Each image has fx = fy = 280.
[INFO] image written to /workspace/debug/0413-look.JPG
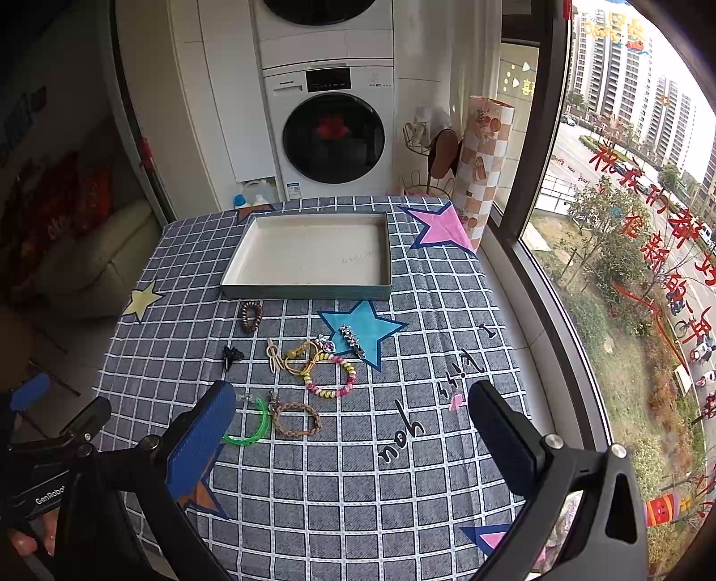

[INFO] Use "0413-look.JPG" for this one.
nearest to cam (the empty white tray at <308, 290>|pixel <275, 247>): The empty white tray at <308, 290>
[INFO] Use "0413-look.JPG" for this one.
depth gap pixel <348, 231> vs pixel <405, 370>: 18.8 centimetres
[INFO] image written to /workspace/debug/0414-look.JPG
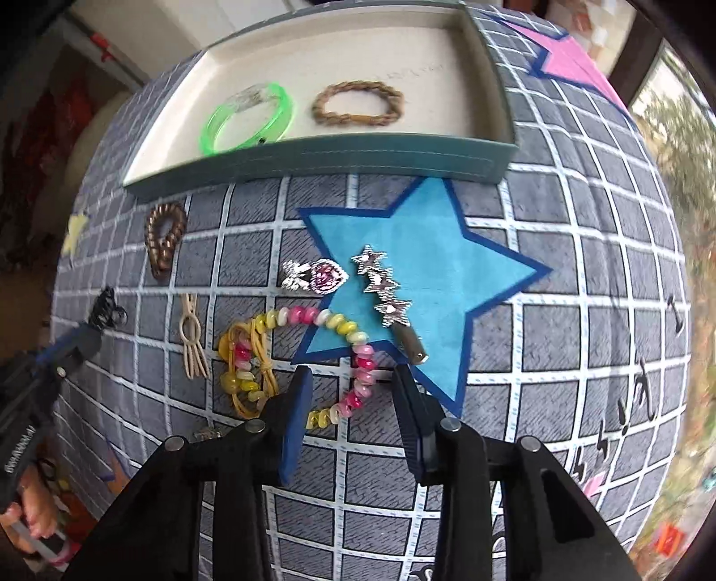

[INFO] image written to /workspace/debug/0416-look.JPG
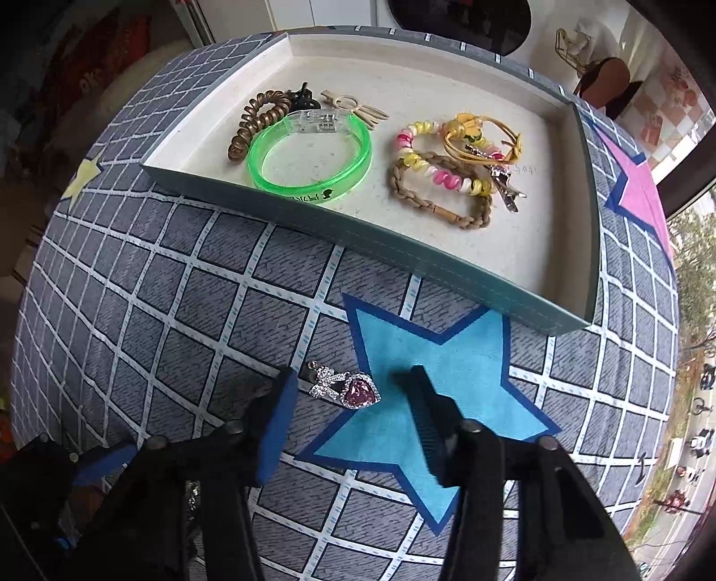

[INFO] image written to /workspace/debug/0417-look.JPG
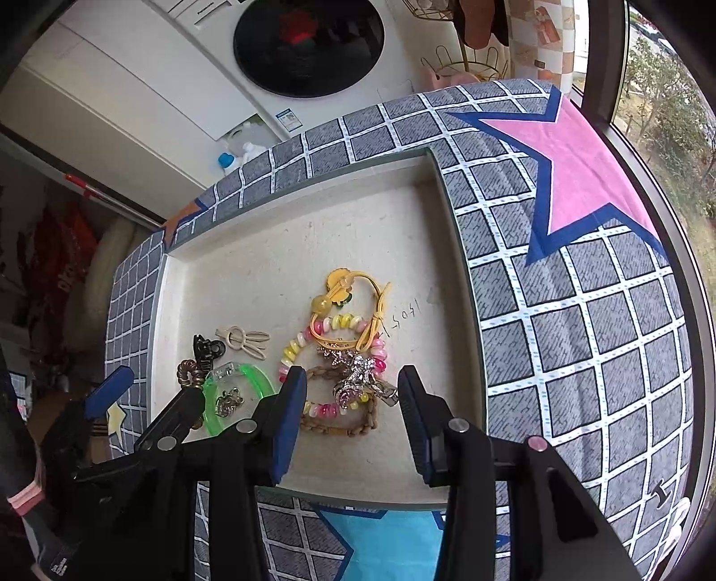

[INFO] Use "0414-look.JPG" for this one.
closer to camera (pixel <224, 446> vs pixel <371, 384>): Pixel <224, 446>
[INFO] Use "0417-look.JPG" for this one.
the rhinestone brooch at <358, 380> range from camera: 14.5 centimetres
